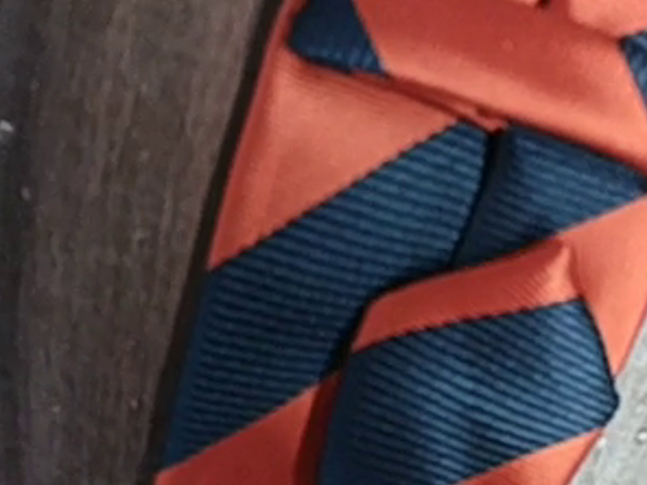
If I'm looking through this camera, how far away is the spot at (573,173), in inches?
3.2
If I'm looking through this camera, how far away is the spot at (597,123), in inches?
3.1
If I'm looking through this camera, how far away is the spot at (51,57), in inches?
3.5
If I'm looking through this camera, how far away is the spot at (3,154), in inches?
3.5
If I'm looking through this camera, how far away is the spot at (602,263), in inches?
3.3
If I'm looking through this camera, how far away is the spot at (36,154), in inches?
3.5
